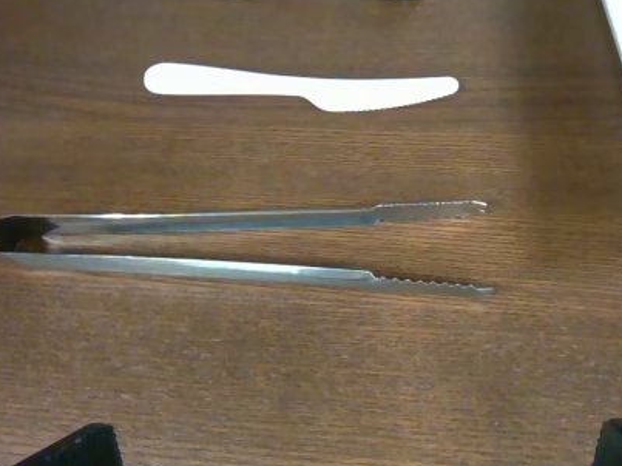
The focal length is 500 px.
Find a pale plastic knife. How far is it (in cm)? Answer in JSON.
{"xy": [300, 85], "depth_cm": 27.3}
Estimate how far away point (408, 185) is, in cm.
23.6
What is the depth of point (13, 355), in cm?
21.8
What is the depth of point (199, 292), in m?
0.223
